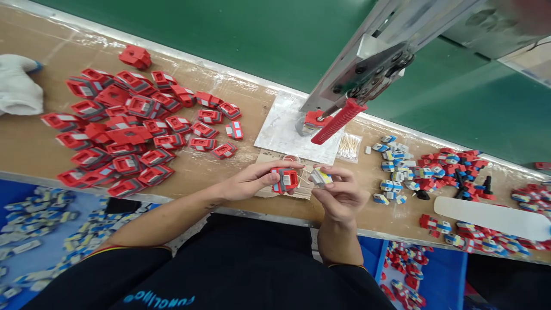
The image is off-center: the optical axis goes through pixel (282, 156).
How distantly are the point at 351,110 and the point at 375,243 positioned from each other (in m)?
0.693

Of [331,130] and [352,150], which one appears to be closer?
[331,130]

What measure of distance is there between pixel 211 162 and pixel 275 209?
0.665 ft

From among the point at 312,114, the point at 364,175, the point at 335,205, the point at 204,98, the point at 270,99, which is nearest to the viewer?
the point at 335,205

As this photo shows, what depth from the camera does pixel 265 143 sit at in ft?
0.993

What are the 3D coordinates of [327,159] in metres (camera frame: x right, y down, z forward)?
(0.108, 0.011, 0.327)

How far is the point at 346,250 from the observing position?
26.6 cm

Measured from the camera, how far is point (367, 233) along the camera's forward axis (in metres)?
0.354

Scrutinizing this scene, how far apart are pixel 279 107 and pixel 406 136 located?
407 mm

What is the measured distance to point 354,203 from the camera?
0.628ft

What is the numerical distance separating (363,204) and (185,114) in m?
0.404

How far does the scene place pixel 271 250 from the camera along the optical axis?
1.175ft

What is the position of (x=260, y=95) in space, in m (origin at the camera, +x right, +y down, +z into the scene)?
(-0.057, -0.198, 0.332)

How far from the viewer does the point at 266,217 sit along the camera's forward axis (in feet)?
1.008

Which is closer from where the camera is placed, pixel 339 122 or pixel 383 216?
pixel 339 122

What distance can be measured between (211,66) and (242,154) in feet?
0.940

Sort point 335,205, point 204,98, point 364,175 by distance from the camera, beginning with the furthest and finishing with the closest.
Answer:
point 364,175
point 204,98
point 335,205

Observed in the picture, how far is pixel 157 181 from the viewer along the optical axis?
260 mm

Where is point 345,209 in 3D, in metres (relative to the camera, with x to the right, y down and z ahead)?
(0.088, 0.101, 0.191)

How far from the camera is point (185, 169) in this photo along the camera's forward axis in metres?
0.282

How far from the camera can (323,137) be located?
0.188m

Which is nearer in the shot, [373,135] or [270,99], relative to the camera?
[270,99]

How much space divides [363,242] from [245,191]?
26.50 inches
